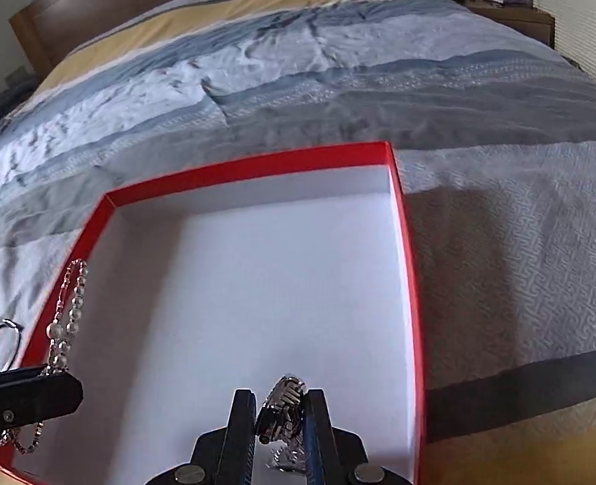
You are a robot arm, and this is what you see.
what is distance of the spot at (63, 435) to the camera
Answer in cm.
16.7 centimetres
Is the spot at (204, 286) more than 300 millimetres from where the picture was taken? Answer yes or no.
no
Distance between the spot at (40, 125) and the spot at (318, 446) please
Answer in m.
1.070 metres
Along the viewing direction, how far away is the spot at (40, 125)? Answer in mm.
808 millimetres
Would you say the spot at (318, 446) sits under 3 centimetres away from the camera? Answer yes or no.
no
